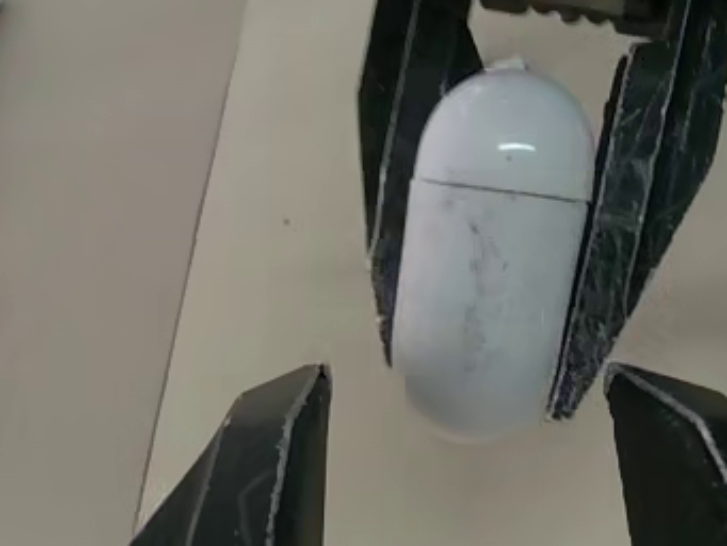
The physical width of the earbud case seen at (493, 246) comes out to 0.8 in.
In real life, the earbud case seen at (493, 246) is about 1.8 in long.
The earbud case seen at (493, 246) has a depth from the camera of 3.9 in.
